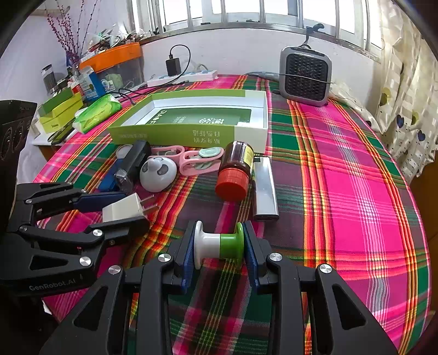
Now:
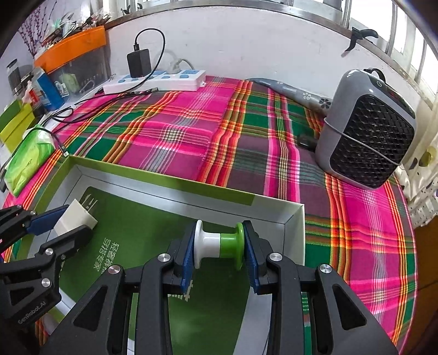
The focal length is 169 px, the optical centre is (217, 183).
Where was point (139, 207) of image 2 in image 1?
[195, 108]
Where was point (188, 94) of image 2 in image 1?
[209, 82]
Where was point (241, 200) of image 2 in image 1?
[240, 94]
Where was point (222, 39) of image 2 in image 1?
[225, 50]
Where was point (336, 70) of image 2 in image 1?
hidden
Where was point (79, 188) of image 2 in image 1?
[155, 111]
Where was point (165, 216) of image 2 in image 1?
[208, 108]
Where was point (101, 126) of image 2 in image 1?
hidden
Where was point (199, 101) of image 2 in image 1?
[216, 83]
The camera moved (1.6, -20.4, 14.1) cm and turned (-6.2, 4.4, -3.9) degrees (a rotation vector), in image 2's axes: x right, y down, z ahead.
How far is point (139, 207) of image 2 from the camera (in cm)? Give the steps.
Match in image 1: (195, 108)
Lens distortion: too large to triangulate
Estimated depth ~ 14.1 cm
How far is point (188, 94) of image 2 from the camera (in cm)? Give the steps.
Match in image 1: (209, 82)
Lens distortion: too large to triangulate
Estimated depth ~ 28.2 cm
